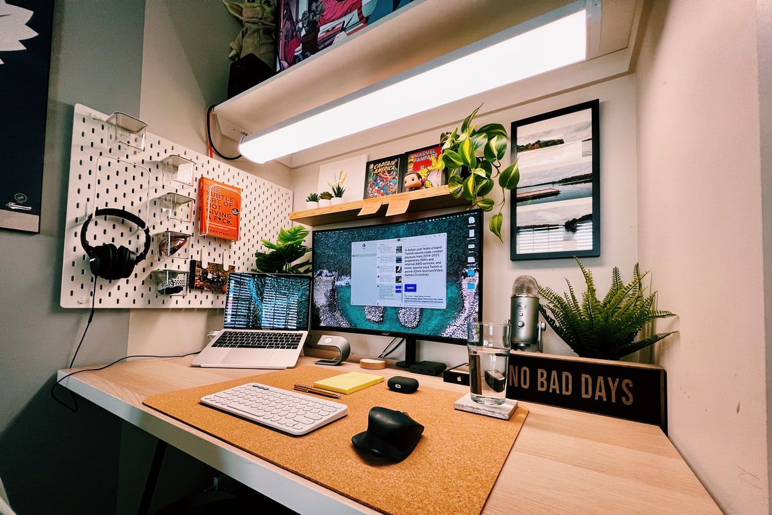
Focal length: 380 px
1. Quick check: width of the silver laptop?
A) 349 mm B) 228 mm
A
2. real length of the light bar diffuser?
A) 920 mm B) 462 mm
A
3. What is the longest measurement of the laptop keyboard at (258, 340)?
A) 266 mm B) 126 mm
A
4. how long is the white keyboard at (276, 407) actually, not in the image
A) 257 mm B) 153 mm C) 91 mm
A
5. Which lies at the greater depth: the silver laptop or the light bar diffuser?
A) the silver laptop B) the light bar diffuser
A
